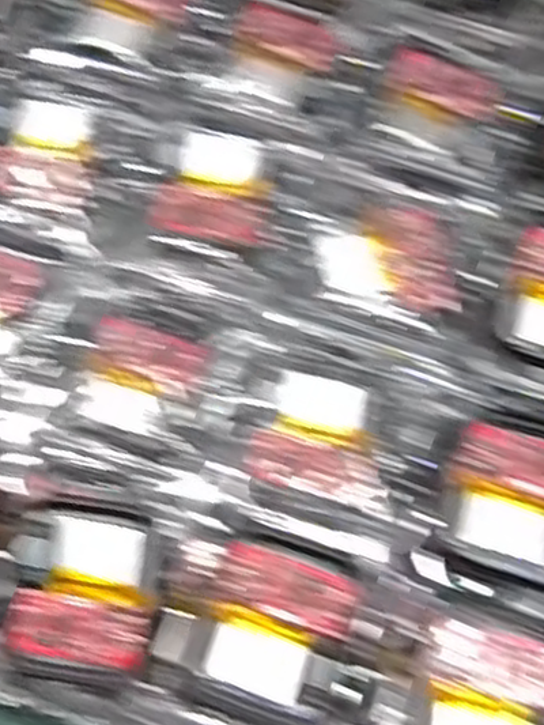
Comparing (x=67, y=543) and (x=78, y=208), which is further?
(x=78, y=208)

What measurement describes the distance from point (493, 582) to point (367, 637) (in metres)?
0.03

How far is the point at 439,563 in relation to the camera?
9.40 inches

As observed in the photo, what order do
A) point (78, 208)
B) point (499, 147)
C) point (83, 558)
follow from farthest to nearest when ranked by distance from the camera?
point (499, 147), point (78, 208), point (83, 558)

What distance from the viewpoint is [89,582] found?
8.88 inches

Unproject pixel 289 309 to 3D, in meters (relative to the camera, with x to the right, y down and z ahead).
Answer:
(0.004, -0.014, 0.268)

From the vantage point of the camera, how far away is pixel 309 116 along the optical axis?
0.950 feet

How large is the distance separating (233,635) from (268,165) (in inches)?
5.40

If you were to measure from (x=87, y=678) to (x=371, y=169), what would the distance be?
164 mm

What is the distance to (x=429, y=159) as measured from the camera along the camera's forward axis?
0.29 meters

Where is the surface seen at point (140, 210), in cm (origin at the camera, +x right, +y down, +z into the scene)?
(-3.8, -4.3, 26.9)

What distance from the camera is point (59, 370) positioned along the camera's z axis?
0.817 ft

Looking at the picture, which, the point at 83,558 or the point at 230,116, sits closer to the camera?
the point at 83,558

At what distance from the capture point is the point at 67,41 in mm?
281

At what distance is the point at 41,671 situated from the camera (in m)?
0.22

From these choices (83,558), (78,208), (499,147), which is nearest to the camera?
(83,558)

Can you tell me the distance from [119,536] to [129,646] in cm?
2.6

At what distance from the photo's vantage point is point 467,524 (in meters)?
0.24

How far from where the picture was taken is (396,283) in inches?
10.90

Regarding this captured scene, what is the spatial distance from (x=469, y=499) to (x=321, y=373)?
52 mm

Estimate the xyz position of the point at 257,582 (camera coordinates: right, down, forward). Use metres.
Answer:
(-0.004, 0.053, 0.228)

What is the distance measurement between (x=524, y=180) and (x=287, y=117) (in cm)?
7.0
